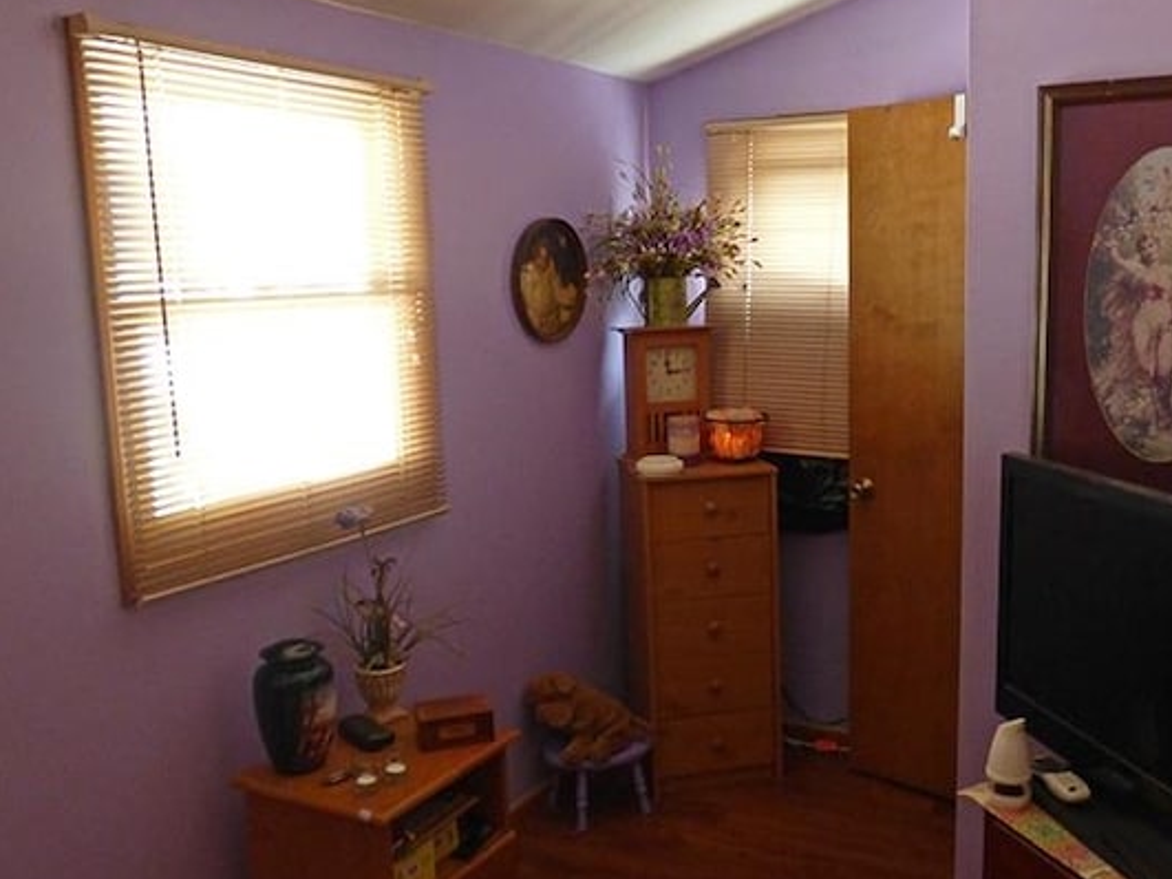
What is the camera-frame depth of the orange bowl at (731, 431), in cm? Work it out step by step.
Edge pixels: (704, 431), (765, 431)
Real span across the view ~ 20.1 cm
Span in the image = 765 - 704 = 61 px
Focal length ~ 1070 px
Depth = focal length * real span / span in the image = 1070 * 20.1 / 61 = 352.6 cm
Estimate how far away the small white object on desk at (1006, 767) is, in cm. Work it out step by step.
Edge pixels: (1008, 719), (1008, 803)
Real span across the view ~ 14.7 cm
Span in the image = 803 - 719 = 84 px
Depth = focal length * real span / span in the image = 1070 * 14.7 / 84 = 187.2 cm
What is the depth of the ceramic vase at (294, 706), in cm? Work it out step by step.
Edge pixels: (290, 638), (301, 775)
Real span across the view ~ 28.4 cm
Span in the image = sqrt((301 - 290)**2 + (775 - 638)**2) = 137 px
Depth = focal length * real span / span in the image = 1070 * 28.4 / 137 = 221.8 cm
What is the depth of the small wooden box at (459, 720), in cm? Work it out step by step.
Edge pixels: (413, 729), (495, 717)
Real span across the view ~ 18.2 cm
Span in the image = sqrt((495 - 413)**2 + (729 - 717)**2) = 83 px
Depth = focal length * real span / span in the image = 1070 * 18.2 / 83 = 234.6 cm
